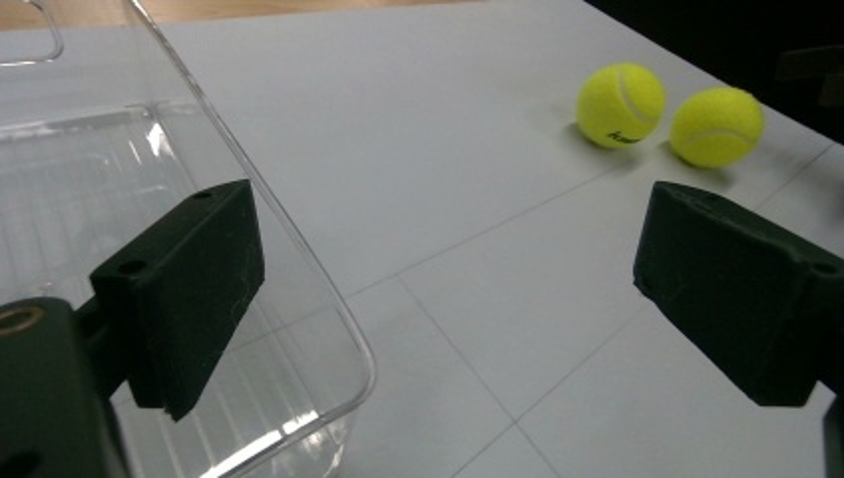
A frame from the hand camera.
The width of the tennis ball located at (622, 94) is 0.063 meters.
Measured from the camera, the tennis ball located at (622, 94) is 0.325 meters away.
